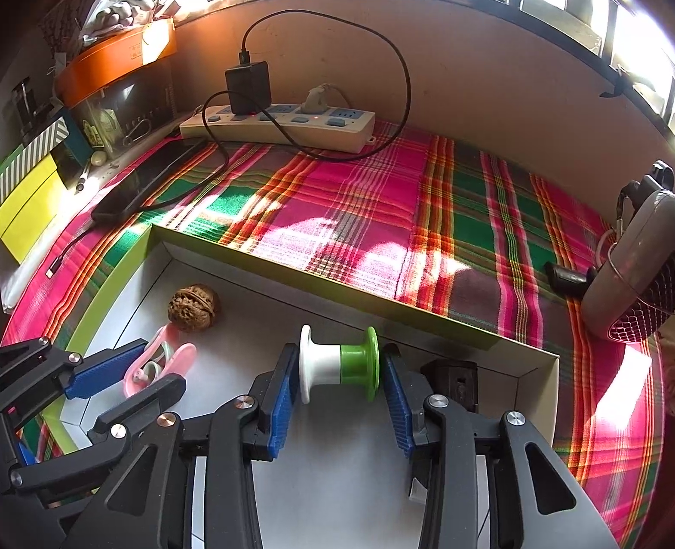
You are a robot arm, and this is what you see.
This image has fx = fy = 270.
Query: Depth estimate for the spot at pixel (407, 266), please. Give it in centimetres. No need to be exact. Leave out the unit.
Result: 16
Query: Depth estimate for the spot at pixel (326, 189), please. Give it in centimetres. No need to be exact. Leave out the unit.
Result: 21
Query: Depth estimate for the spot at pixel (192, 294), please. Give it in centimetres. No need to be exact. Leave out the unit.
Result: 12
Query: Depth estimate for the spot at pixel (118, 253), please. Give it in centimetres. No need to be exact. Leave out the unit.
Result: 17
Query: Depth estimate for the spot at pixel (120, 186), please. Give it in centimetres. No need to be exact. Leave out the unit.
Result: 21
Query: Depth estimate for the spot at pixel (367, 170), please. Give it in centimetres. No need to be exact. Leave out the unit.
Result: 23
